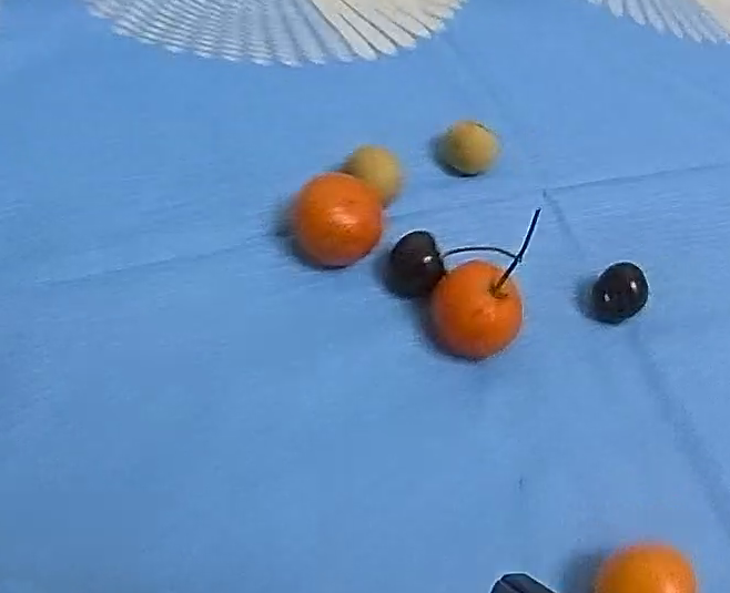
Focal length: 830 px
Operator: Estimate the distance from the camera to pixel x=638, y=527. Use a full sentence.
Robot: The estimated depth of pixel x=638, y=527 from the camera is 0.305 m.
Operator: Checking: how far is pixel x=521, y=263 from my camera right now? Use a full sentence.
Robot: Pixel x=521, y=263 appears at a camera distance of 0.376 m.
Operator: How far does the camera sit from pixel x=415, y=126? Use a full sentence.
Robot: Pixel x=415, y=126 appears at a camera distance of 0.420 m.
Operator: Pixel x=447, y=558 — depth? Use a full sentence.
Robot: The camera depth at pixel x=447, y=558 is 0.286 m.
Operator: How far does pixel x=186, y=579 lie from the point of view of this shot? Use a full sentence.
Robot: The range from the camera to pixel x=186, y=579 is 0.264 m.
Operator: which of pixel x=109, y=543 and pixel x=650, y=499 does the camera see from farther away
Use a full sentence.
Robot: As for pixel x=109, y=543 and pixel x=650, y=499, the farther away is pixel x=650, y=499.
